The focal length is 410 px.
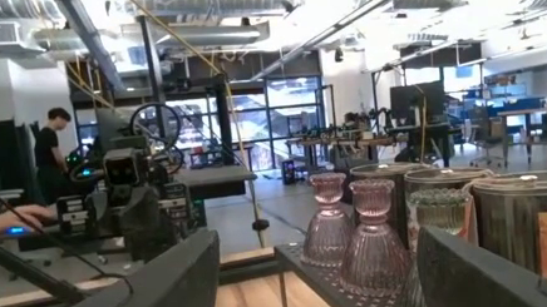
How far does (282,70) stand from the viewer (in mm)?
5894

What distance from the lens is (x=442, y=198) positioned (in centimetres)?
27.2

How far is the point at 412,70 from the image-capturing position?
5.726 m

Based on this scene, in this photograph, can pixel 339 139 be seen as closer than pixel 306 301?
No

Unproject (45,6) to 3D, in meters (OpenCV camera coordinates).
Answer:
(-2.369, -1.524, 4.359)

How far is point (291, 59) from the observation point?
230.45 inches

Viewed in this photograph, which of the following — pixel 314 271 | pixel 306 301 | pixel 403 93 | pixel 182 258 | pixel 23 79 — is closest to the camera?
pixel 182 258

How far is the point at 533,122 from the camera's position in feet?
16.805

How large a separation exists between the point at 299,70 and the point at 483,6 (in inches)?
99.94

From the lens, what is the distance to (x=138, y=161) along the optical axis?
60.0 cm

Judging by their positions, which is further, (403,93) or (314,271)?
(403,93)

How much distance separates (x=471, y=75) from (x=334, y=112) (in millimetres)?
1943

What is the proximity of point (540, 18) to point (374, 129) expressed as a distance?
259.1 cm

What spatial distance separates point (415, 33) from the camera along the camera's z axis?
18.474 feet

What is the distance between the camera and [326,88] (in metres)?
5.806

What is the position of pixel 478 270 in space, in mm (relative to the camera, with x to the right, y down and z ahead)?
(40, 23, 77)

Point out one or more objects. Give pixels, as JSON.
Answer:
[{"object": "person", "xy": [49, 147]}]

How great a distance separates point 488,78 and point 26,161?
19.928 feet
